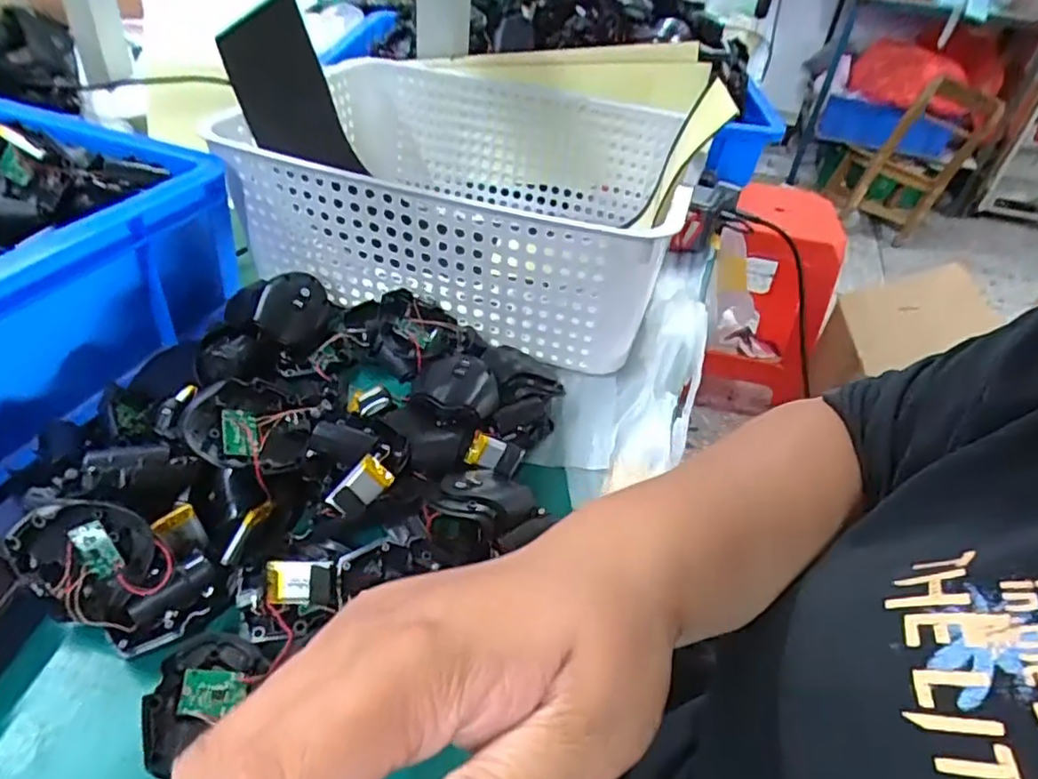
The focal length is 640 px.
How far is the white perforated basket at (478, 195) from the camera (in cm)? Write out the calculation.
Opposite edges: (203, 131), (680, 229)
Physical size ≈ 41.8 cm
Size in pixels = √((680 - 203)² + (229 - 131)²) = 487 px
Depth = focal length · physical size / size in pixels = 640 · 41.8 / 487 = 54.9 cm
